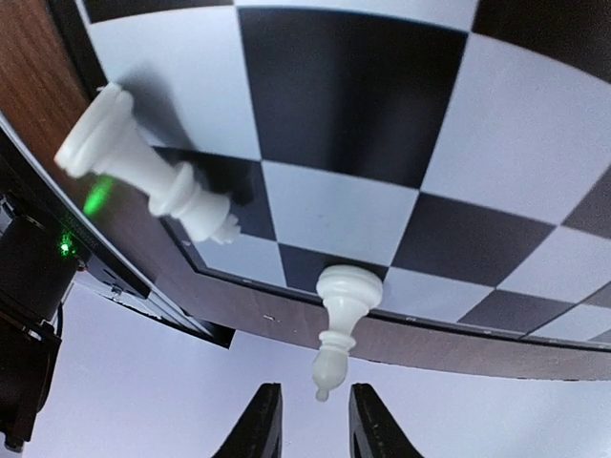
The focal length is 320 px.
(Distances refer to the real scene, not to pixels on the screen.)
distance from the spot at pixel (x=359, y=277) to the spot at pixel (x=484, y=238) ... 4 cm
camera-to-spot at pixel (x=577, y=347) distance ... 10 cm
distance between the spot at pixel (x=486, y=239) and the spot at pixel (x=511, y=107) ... 3 cm
